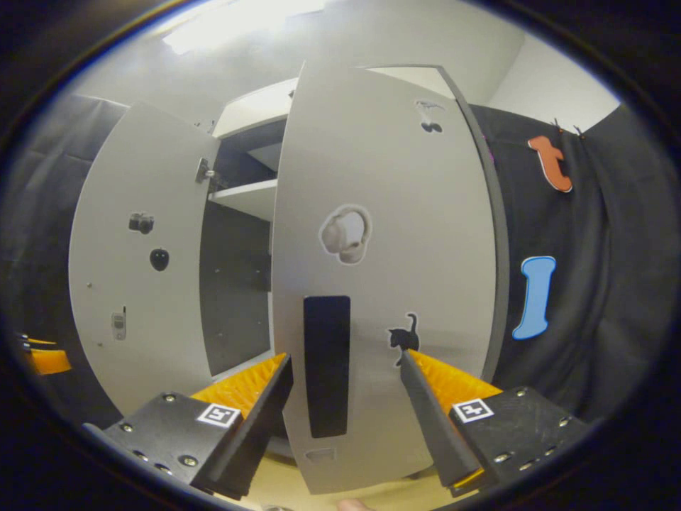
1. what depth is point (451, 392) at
0.083 m.
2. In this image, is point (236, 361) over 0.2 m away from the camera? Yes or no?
Yes.
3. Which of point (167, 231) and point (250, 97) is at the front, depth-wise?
Point (167, 231).
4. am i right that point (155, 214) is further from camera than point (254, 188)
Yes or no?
No.
